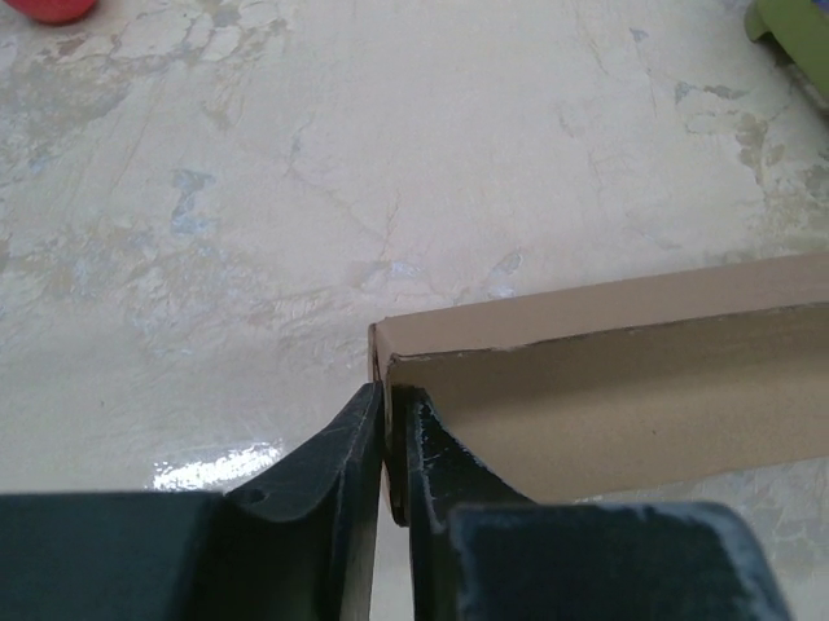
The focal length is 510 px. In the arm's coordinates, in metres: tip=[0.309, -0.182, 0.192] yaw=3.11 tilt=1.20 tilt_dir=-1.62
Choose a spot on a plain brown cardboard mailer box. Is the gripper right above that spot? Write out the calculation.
Plain brown cardboard mailer box: at (643, 382)
Where the gripper would land: (394, 397)
Offset right in the picture ≈ 0.079 m
Offset up in the picture ≈ 0.007 m
Picture right, in the arm's axes = (cos(yaw), sin(yaw)) = (cos(3.11), sin(3.11)) = (-1.000, 0.032)
Picture up, in the arm's axes = (-sin(yaw), cos(yaw)) = (-0.032, -1.000)
Move = offset right × picture right + offset up × picture up = 0.079 × (-1.000, 0.032) + 0.007 × (-0.032, -1.000) = (-0.079, -0.004) m
Target = tip + move = (0.309, -0.182) + (-0.079, -0.004) = (0.230, -0.186) m
Distance to move = √((-0.079)² + (-0.004)²) = 0.079 m
Lined up (within 0.02 m)? 0.079 ≥ 0.02, so no
